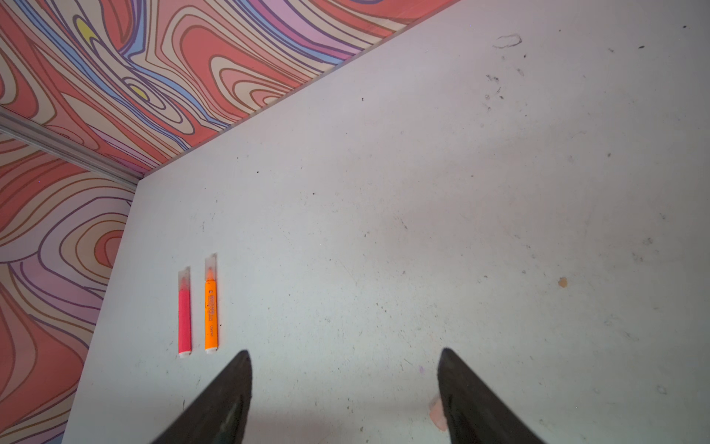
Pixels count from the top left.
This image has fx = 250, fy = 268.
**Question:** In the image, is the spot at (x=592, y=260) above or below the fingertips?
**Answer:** The spot at (x=592, y=260) appears above the fingertips in the image.

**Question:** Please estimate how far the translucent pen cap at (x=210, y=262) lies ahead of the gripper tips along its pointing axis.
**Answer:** The translucent pen cap at (x=210, y=262): 0.29 m.

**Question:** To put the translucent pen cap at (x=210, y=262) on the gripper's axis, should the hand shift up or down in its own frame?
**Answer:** Move down.

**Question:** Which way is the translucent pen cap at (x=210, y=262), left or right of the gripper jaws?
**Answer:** My answer: left.

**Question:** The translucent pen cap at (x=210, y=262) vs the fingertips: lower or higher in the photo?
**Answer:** In the photo, the translucent pen cap at (x=210, y=262) appears higher than the fingertips.

